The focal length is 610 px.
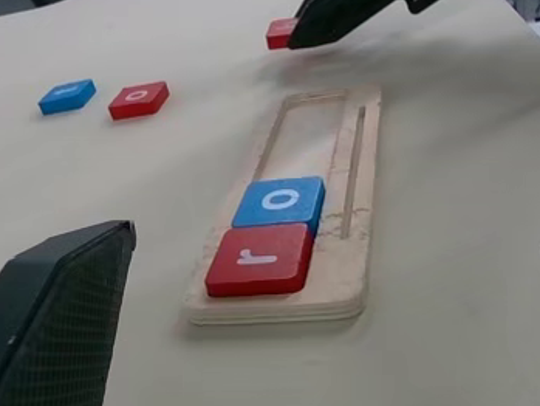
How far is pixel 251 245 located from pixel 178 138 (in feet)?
0.45

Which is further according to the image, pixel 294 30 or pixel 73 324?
pixel 294 30

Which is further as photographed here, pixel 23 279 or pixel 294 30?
pixel 294 30

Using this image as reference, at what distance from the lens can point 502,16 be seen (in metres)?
0.35

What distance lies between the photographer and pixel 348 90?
312 mm

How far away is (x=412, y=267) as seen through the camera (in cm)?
19.5

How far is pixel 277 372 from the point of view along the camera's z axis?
17.1 cm

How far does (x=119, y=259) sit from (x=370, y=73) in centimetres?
26.0

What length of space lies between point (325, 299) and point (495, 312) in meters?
0.05

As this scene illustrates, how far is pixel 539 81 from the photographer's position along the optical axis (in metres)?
0.28

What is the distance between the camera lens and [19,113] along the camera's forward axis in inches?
16.58

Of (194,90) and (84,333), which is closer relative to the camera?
(84,333)

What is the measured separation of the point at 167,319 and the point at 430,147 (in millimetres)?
130

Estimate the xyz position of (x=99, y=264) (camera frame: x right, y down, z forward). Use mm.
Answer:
(-24, 9, 88)

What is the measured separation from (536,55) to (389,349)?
0.21 metres

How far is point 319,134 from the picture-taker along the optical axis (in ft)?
0.93

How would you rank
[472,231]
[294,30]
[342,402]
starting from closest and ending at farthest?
1. [342,402]
2. [472,231]
3. [294,30]

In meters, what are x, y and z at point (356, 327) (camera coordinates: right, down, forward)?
(0.026, 0.037, 0.178)

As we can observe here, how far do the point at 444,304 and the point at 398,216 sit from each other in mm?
52

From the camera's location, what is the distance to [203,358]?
0.601 feet

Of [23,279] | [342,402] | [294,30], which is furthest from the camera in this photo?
[294,30]

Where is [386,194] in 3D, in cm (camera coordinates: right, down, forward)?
(4.5, -0.3, 23.5)

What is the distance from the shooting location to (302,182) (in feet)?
0.76
